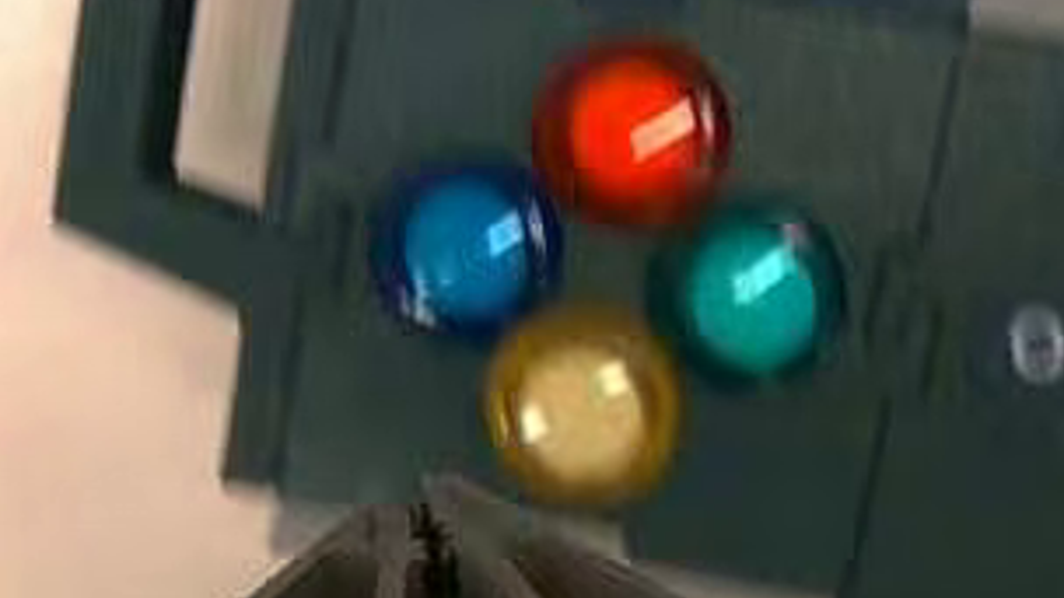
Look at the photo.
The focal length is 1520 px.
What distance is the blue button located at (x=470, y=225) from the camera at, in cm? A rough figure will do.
~25 centimetres
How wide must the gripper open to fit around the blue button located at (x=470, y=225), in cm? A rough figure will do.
~3 centimetres
